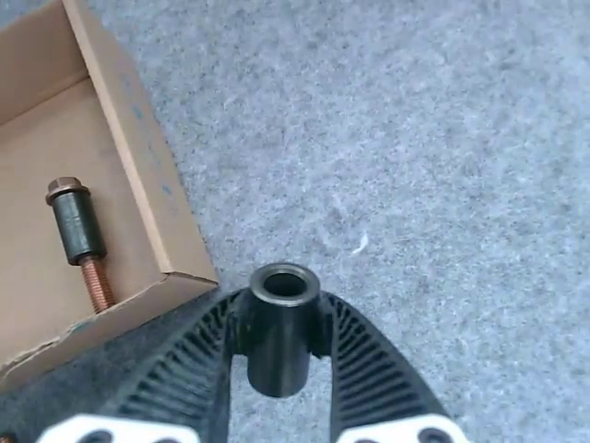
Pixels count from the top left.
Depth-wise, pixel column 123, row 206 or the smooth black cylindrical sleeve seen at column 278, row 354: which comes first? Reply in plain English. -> The smooth black cylindrical sleeve seen at column 278, row 354 is closer.
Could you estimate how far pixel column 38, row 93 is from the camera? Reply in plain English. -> Pixel column 38, row 93 sits about 244mm away.
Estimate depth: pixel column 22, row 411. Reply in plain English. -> Approximately 210mm.
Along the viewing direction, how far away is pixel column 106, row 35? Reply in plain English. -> It's 219mm away.
